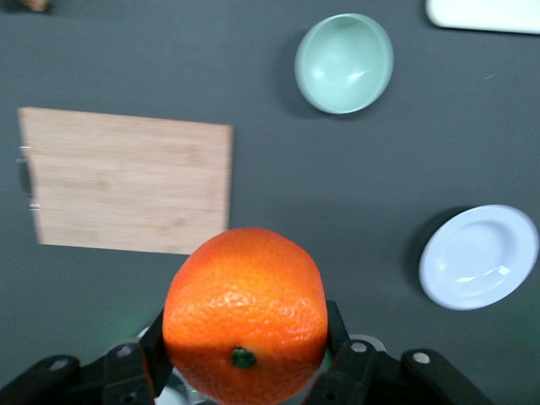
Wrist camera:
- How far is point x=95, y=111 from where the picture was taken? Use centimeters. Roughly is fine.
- 53 cm
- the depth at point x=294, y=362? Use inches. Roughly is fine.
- 4 in
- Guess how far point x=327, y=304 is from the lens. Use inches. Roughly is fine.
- 6 in
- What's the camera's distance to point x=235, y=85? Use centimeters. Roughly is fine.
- 53 cm
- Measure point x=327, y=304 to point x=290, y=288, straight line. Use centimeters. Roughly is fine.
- 4 cm
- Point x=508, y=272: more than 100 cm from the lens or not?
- no
